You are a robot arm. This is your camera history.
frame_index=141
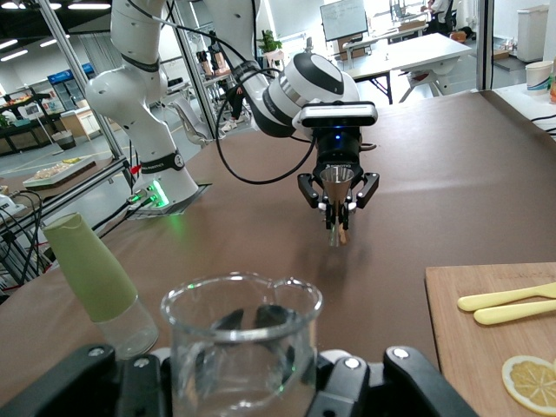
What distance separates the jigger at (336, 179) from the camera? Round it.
~49 cm.

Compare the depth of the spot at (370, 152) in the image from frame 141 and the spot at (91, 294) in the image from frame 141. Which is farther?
The spot at (370, 152) in the image from frame 141.

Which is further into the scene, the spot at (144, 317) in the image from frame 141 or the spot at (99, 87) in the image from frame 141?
The spot at (99, 87) in the image from frame 141.

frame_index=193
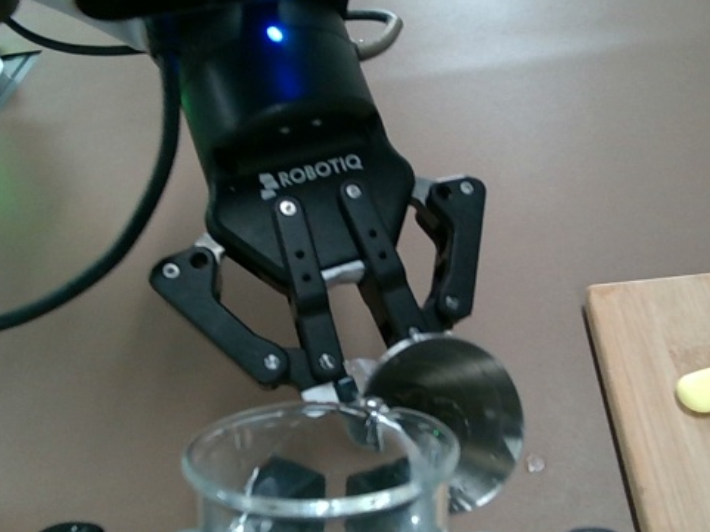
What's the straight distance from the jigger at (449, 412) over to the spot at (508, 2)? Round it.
~57 cm.

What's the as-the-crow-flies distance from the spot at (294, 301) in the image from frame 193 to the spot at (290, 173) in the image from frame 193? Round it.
~5 cm.

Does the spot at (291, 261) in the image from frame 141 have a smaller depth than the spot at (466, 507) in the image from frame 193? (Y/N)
N.

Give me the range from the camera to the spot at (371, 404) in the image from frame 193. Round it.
~16 cm.

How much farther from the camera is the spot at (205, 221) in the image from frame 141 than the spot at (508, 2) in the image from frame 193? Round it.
26 cm.

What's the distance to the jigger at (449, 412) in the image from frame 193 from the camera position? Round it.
~17 cm.

